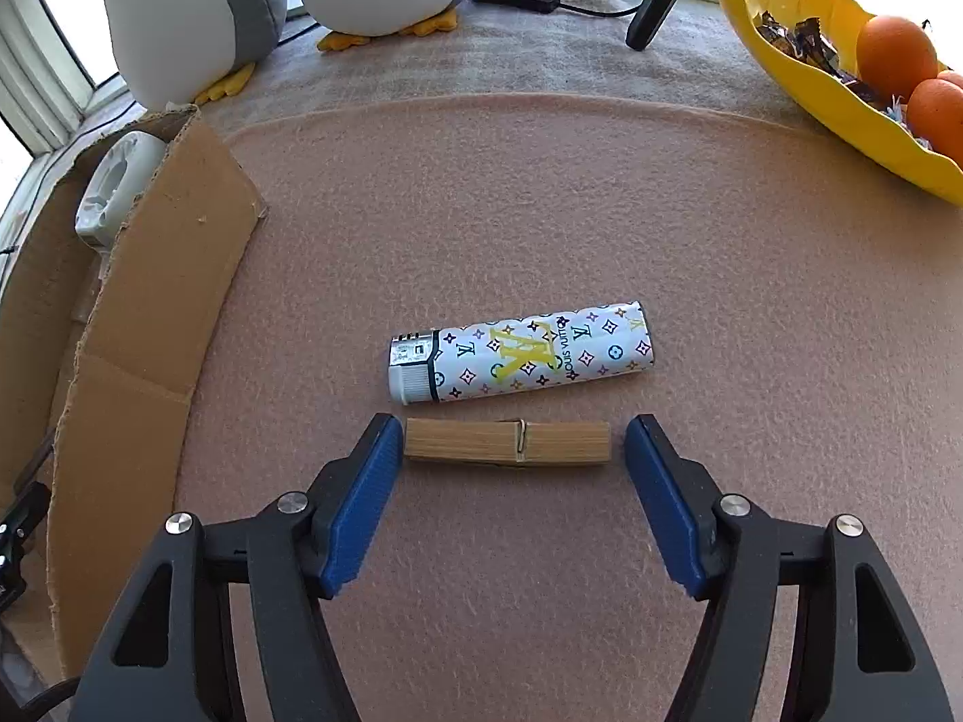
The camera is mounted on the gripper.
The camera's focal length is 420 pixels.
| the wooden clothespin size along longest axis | 2.3 inches. |
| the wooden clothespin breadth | 0.5 inches. |
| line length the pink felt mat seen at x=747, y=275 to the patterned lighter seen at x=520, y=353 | 3.6 inches. |
